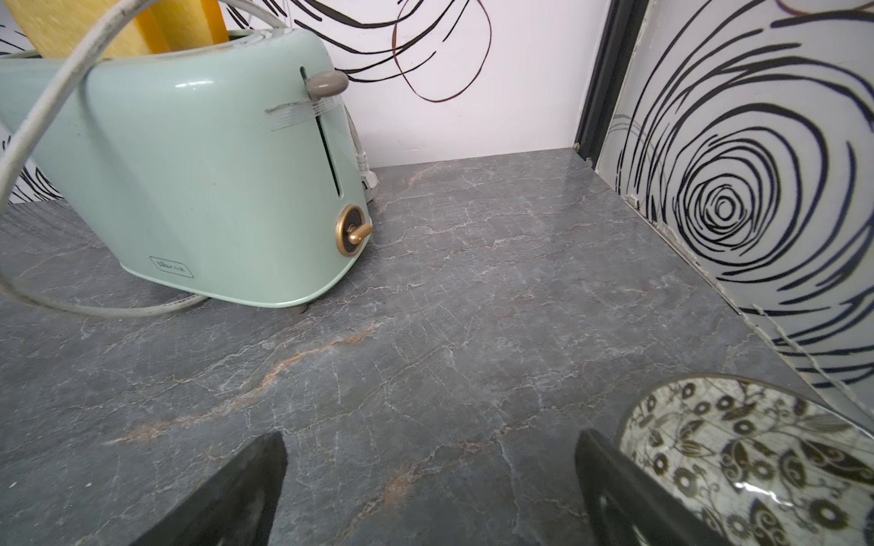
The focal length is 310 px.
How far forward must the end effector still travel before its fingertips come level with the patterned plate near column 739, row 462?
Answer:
2.7 cm
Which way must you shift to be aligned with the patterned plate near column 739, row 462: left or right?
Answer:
Right
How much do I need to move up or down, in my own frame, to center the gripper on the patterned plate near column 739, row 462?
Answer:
Down: 4.7 cm
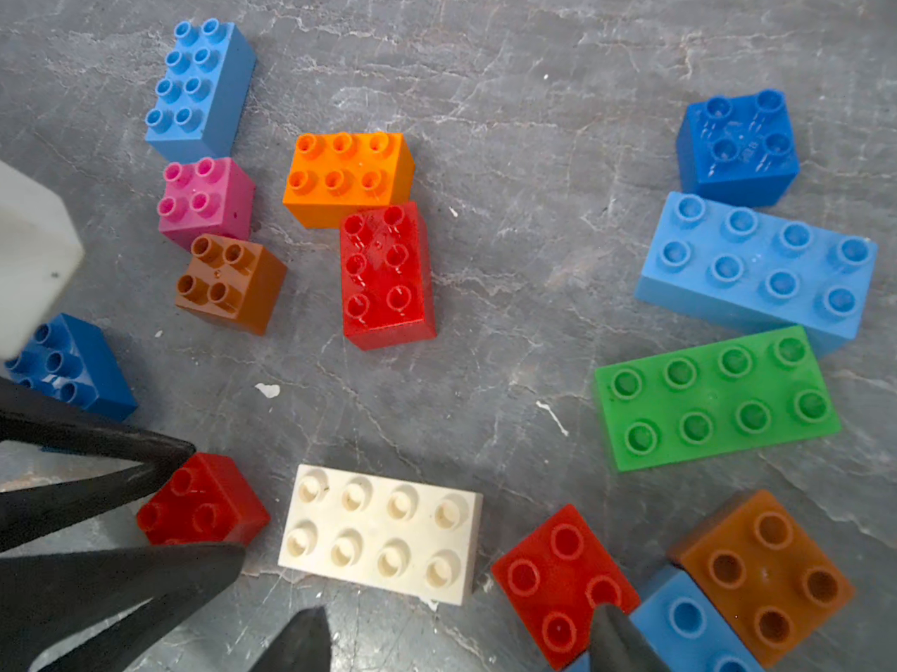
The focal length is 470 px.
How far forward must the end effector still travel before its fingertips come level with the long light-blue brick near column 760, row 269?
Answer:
8.6 cm
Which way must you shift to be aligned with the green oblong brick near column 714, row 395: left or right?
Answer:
Right
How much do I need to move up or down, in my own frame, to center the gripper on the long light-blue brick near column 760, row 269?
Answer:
Up: 4.5 cm
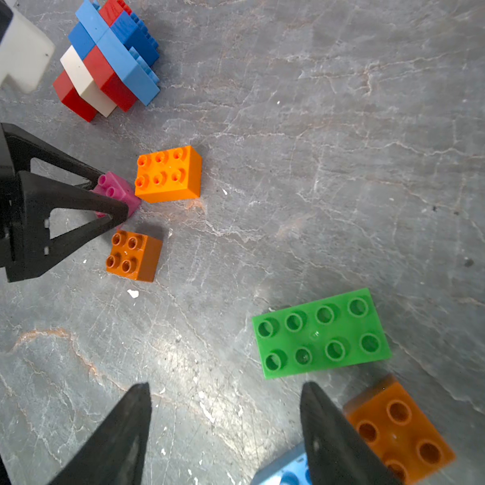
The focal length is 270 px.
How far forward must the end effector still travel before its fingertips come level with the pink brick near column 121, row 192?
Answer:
15.5 cm
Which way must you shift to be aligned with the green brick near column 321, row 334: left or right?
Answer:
Right
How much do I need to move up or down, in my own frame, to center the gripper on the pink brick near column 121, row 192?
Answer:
Up: 2.1 cm
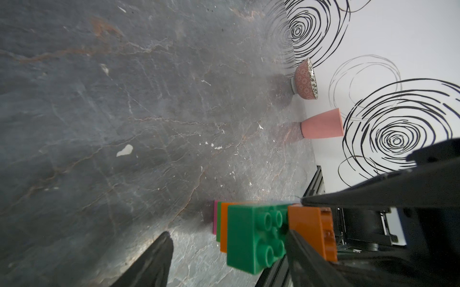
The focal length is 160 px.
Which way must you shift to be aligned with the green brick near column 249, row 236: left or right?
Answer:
Right
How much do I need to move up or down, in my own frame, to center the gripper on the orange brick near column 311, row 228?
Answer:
Up: 0.2 cm
